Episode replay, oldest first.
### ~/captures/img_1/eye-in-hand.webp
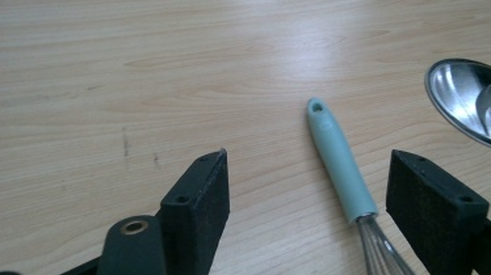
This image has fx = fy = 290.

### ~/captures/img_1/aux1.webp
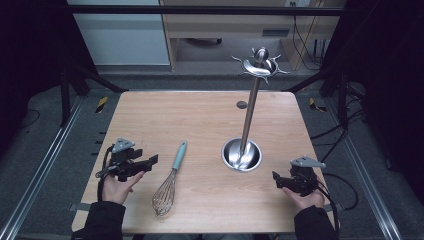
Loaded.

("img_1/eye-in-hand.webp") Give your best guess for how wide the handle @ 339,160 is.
about 2.4 cm
